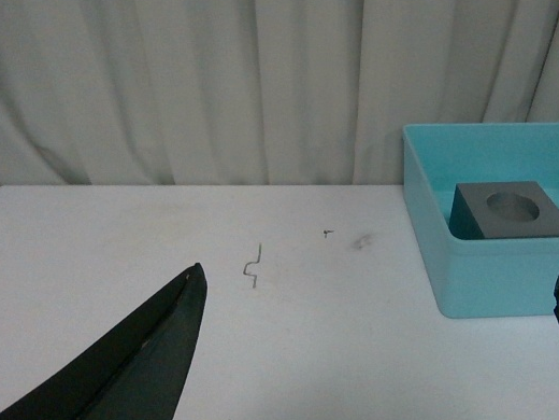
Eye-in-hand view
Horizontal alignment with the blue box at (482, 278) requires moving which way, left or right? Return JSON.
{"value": "right"}
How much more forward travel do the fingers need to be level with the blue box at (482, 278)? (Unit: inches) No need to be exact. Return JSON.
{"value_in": 8}
